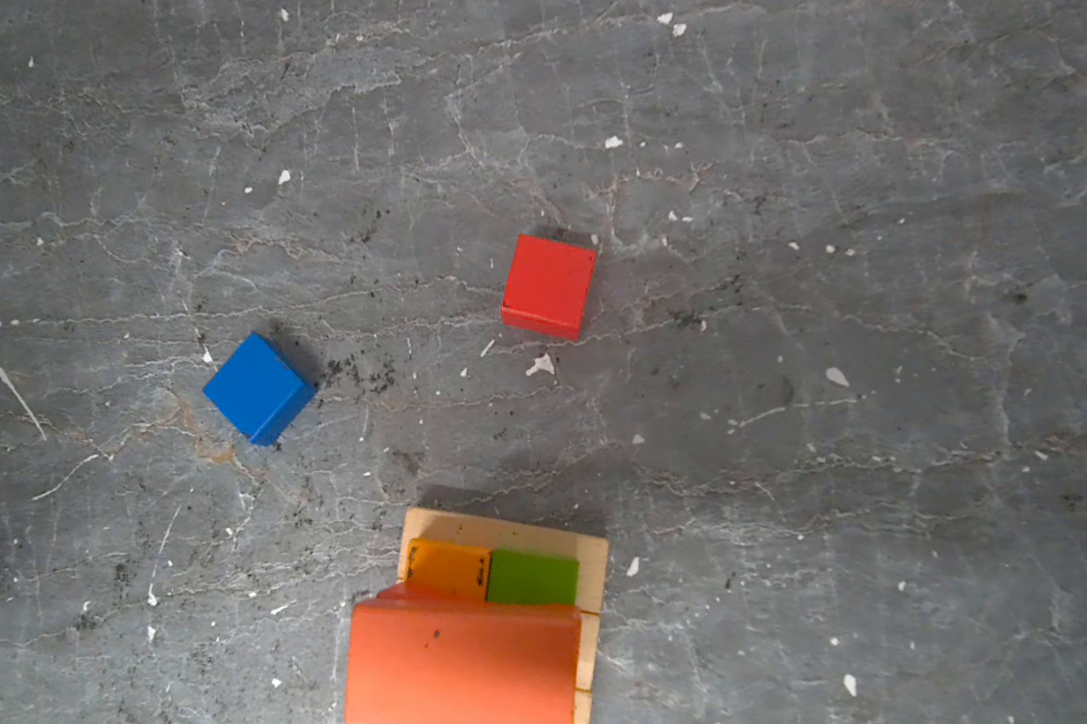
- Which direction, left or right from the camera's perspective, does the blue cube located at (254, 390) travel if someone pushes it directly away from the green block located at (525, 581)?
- left
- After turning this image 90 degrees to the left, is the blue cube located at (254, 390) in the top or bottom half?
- bottom
